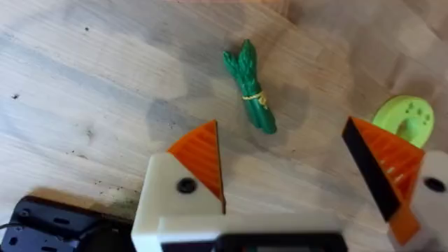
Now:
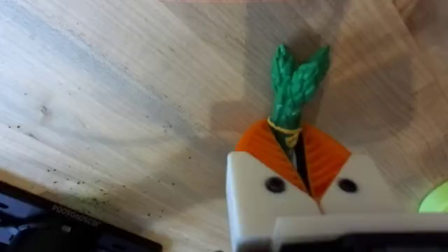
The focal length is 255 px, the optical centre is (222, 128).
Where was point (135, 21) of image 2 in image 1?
[138, 60]
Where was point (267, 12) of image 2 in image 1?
[211, 35]
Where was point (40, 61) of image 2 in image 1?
[84, 100]
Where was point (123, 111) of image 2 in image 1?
[141, 120]
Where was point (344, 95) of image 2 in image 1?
[274, 70]
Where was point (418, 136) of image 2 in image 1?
[333, 84]
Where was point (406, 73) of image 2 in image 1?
[304, 47]
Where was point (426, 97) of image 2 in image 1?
[324, 58]
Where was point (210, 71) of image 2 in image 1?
[189, 77]
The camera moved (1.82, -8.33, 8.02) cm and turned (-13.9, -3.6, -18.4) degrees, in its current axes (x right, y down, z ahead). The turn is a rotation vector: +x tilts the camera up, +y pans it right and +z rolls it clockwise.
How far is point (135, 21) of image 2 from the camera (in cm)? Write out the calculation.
Match in image 1: (138, 60)
Lens distortion: small
With the camera's turn undone = (138, 60) rotated by (13.9, 3.6, 18.4) degrees = (185, -33)
Parallax in y = -33 − 21 = -54 px
Pixels from centre = -33 − 128 = -161 px
Depth = (focal length × move down − pixels from centre × move ahead) / parallax = (255 × (-8.33) − (-161) × 8.02) / (-54) = (-2124.15 − (-1291.22)) / (-54) = -832.93 / (-54) = 15.4 cm
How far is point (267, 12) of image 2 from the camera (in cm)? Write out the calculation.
Match in image 1: (211, 35)
Lens distortion: small
With the camera's turn undone = (211, 35) rotated by (13.9, 3.6, 18.4) degrees = (271, -39)
Parallax in y = -39 − 12 = -51 px
Pixels from centre = -39 − 128 = -167 px
Depth = (focal length × move down − pixels from centre × move ahead) / parallax = (255 × (-8.33) − (-167) × 8.02) / (-51) = (-2124.15 − (-1339.34)) / (-51) = -784.81 / (-51) = 15.4 cm
